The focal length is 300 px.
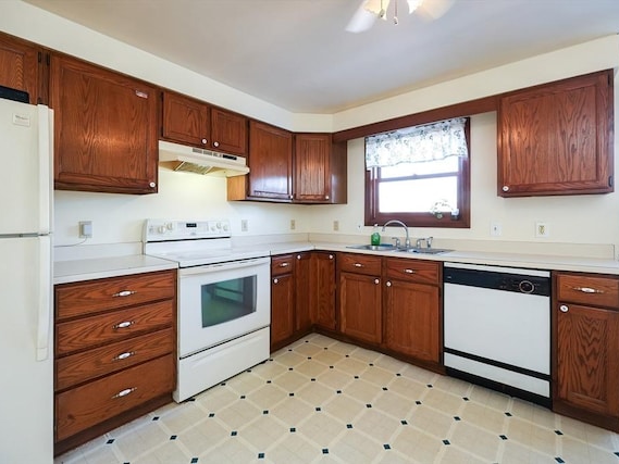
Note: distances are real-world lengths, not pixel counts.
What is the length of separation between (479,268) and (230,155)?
2.14 metres

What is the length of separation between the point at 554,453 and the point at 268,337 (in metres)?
1.94

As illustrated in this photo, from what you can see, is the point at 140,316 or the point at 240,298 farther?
the point at 240,298

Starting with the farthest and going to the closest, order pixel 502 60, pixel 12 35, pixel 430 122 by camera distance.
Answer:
pixel 430 122 > pixel 502 60 > pixel 12 35

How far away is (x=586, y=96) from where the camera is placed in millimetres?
1962

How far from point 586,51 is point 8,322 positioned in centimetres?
352

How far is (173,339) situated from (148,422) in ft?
1.57

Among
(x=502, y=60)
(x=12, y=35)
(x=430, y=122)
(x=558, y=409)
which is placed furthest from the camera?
(x=430, y=122)

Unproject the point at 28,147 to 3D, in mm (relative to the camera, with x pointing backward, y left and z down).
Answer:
(-1274, 1184, -358)

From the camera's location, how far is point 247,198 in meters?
2.78

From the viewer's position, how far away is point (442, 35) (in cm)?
190

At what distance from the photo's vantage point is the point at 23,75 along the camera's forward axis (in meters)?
1.59

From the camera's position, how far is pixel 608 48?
1.90 meters

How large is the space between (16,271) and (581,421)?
120 inches

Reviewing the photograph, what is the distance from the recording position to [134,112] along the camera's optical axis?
202 centimetres

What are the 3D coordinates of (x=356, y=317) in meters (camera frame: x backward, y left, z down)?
(-2.81, -0.44, 0.81)

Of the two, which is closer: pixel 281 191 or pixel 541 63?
pixel 541 63

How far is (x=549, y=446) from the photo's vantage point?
1.60 metres

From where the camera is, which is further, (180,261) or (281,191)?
(281,191)

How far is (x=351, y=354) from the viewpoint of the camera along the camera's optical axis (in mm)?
2695

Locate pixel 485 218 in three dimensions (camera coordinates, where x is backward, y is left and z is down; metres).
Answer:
(-2.57, -1.51, -0.11)

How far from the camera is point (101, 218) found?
2122mm

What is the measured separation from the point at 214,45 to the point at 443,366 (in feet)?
9.43
